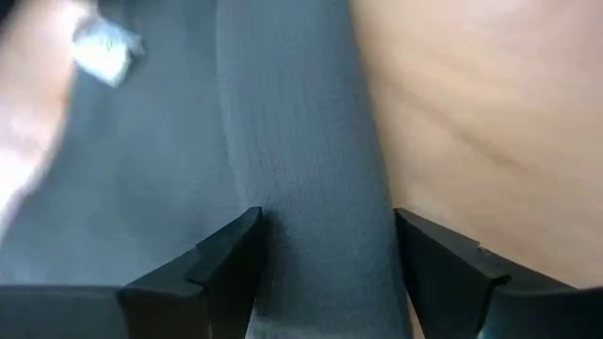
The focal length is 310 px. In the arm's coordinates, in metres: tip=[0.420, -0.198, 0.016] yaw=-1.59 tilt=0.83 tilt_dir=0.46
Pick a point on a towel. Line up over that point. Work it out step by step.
Towel: pixel (325, 274)
Where the gripper would land: (332, 225)
Offset right in the picture ≈ -0.005 m
Offset up in the picture ≈ -0.017 m
Picture right, in the arm's axes = (cos(yaw), sin(yaw)) = (cos(-1.59), sin(-1.59)) = (-0.019, -1.000)
Picture up, in the arm's axes = (-sin(yaw), cos(yaw)) = (1.000, -0.019)
Move = offset right × picture right + offset up × picture up = -0.005 × (-0.019, -1.000) + (-0.017) × (1.000, -0.019) = (-0.017, 0.005) m
New position = tip + move = (0.420, -0.198) + (-0.017, 0.005) = (0.403, -0.193) m
Distance to move = √((-0.017)² + 0.005²) = 0.018 m
Lined up already (within 0.02 m)? 0.018 < 0.02, so yes
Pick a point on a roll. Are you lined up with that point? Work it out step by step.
Roll: pixel (311, 189)
Where the gripper would land: (332, 225)
Offset right in the picture ≈ -0.007 m
Offset up in the picture ≈ 0.014 m
Picture right, in the arm's axes = (cos(yaw), sin(yaw)) = (cos(-1.59), sin(-1.59)) = (-0.019, -1.000)
Picture up, in the arm's axes = (-sin(yaw), cos(yaw)) = (1.000, -0.019)
Move = offset right × picture right + offset up × picture up = -0.007 × (-0.019, -1.000) + 0.014 × (1.000, -0.019) = (0.014, 0.007) m
New position = tip + move = (0.420, -0.198) + (0.014, 0.007) = (0.434, -0.191) m
Distance to move = √(0.014² + 0.007²) = 0.016 m
Lined up (within 0.02 m)? 0.016 < 0.02, so yes
